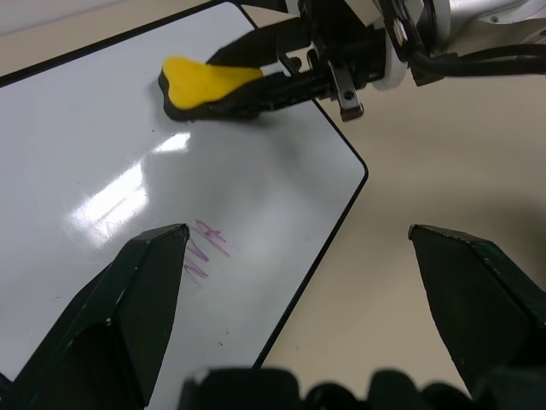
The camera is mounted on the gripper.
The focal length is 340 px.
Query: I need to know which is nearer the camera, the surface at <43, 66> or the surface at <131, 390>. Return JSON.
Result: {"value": "surface at <131, 390>"}
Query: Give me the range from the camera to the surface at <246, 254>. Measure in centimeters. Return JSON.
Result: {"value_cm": 20.2}
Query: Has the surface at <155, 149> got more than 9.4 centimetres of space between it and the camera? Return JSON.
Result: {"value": true}
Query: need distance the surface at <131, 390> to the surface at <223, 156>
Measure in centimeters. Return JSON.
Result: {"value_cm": 16.1}
